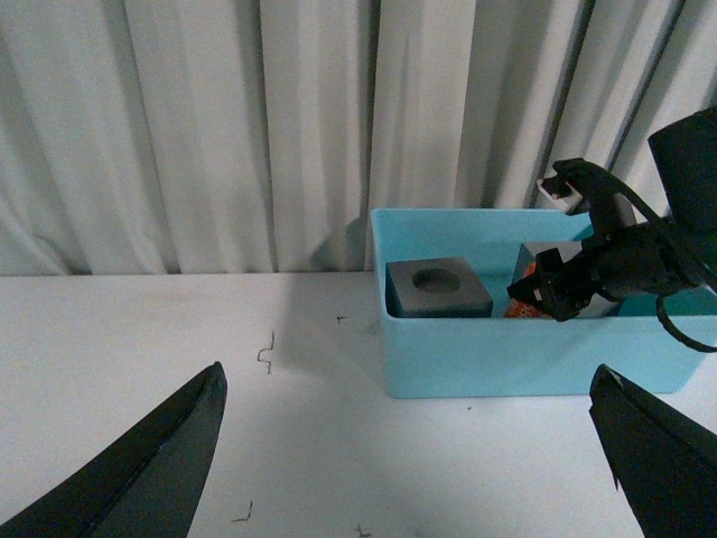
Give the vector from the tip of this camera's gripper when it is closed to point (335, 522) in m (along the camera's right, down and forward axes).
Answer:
(-0.026, 0.164, 0.231)

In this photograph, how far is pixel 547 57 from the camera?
0.49 m

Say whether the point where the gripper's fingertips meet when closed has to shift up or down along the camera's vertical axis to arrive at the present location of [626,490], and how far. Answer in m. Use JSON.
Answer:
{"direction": "down", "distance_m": 0.022}

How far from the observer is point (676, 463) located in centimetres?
7.6

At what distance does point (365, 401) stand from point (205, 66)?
0.39 m

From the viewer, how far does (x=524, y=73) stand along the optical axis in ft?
1.65

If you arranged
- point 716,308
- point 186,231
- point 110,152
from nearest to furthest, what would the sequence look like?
point 716,308 → point 110,152 → point 186,231

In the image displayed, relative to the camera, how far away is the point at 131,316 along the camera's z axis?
21.51 inches

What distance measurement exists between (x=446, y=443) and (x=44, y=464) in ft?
1.13

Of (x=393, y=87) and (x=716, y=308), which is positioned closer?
(x=716, y=308)

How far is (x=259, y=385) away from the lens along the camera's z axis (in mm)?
453

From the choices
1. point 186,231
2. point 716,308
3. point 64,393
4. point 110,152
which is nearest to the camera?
point 716,308

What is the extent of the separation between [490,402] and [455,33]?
0.38 metres

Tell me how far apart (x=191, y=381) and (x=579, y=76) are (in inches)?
22.08

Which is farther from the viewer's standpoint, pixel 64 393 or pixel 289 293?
pixel 289 293

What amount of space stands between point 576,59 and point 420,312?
1.140 feet

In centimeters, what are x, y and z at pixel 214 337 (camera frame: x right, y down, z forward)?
(-16.5, 7.2, 51.3)

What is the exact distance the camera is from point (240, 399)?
0.44m

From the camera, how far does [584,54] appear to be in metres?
0.49

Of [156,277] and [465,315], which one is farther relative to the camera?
[156,277]

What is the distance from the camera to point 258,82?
493 mm

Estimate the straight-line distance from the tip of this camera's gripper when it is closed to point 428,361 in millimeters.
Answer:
311

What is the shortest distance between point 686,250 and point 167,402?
11.74 inches

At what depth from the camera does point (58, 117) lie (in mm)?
489

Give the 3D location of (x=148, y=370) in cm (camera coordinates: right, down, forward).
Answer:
(-22.1, 10.0, 47.0)

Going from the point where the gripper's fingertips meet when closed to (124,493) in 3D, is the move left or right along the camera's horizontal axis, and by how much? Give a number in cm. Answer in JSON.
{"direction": "left", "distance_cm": 4.3}

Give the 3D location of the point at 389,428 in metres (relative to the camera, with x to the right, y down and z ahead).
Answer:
(0.028, 0.140, 0.408)
